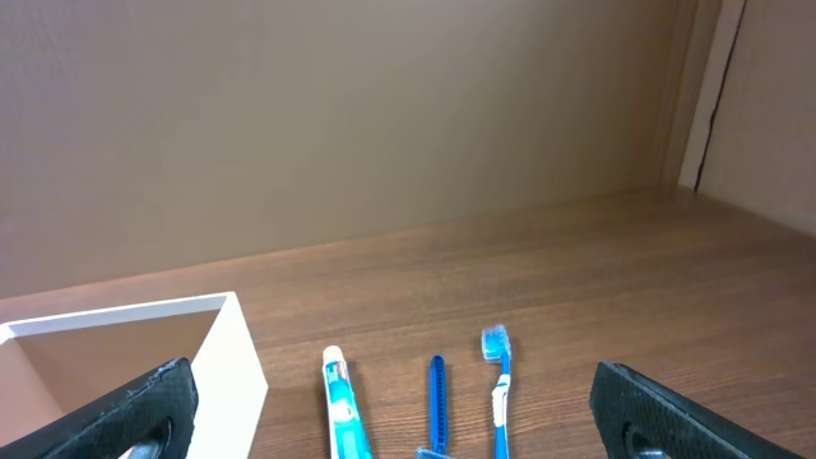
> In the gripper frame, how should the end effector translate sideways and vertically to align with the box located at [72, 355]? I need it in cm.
To center the box located at [72, 355] on the tool axis, the gripper moves 26.8 centimetres to the left and 15.8 centimetres down.
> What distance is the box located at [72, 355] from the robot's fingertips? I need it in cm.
The Euclidean distance from the gripper fingertips to the box located at [72, 355] is 36.0 centimetres.
